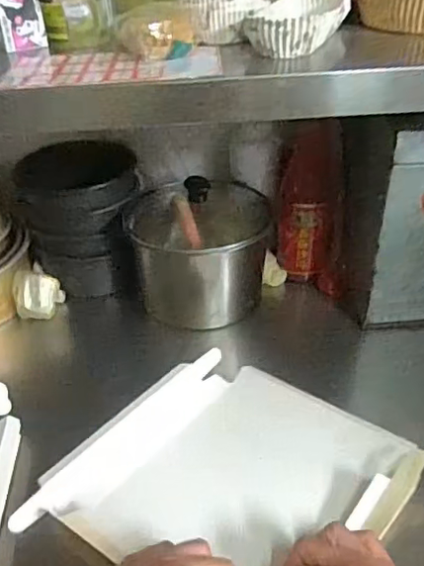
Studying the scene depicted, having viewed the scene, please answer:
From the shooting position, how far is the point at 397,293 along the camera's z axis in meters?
0.722

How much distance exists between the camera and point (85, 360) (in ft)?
2.728

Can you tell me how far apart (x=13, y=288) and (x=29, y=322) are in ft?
0.183

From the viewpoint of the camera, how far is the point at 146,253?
74.3 cm

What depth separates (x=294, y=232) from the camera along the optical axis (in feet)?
2.639

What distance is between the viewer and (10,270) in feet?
2.490

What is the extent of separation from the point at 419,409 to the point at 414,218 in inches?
10.07

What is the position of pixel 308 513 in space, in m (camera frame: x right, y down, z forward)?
(0.091, 0.217, 0.520)

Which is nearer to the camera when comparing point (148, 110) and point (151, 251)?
point (151, 251)

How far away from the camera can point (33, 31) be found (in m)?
0.658

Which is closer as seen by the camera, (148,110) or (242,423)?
(242,423)

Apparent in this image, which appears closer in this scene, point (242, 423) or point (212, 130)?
point (242, 423)

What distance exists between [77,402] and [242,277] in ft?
0.996

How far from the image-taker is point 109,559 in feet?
1.554

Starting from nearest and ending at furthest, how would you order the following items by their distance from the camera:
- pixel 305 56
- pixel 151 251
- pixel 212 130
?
pixel 305 56, pixel 151 251, pixel 212 130

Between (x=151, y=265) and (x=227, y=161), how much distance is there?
7.41 inches

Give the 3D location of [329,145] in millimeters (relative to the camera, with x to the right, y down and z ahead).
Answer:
(148, -167, 773)

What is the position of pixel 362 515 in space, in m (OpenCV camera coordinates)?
(0.137, 0.211, 0.502)

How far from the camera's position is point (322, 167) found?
2.559 ft

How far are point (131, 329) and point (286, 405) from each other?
29.7cm

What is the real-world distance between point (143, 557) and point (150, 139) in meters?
0.580

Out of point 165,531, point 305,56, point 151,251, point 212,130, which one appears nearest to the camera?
point 165,531

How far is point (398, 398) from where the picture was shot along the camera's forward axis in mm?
756
